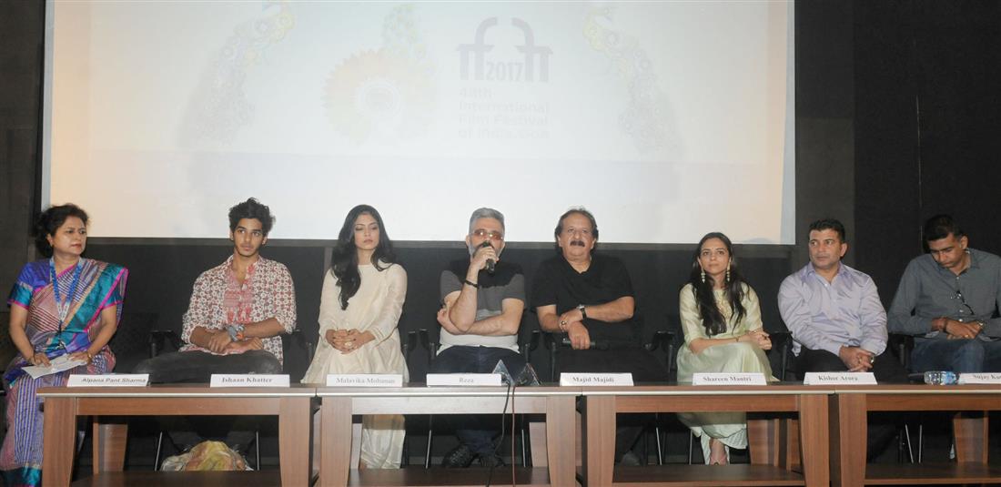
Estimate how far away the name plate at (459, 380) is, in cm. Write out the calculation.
Edges: (426, 380), (502, 380)
Real size ≈ 24.4 cm
Apparent size = 502 − 426 = 76 px
Focal length ≈ 820 px
Distance from the camera = focal length × real size ÷ apparent size = 820 × 24.4 ÷ 76 = 263.3 cm
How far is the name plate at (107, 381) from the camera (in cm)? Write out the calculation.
Edges: (67, 380), (149, 380)
Real size ≈ 26.2 cm
Apparent size = 149 − 67 = 82 px
Distance from the camera = focal length × real size ÷ apparent size = 820 × 26.2 ÷ 82 = 262.0 cm
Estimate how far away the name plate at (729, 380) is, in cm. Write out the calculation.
Edges: (691, 379), (766, 379)
Real size ≈ 25.0 cm
Apparent size = 766 − 691 = 75 px
Distance from the camera = focal length × real size ÷ apparent size = 820 × 25.0 ÷ 75 = 273.3 cm
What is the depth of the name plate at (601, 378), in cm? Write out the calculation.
Edges: (559, 379), (632, 379)
Real size ≈ 23.8 cm
Apparent size = 632 − 559 = 73 px
Distance from the camera = focal length × real size ÷ apparent size = 820 × 23.8 ÷ 73 = 267.3 cm
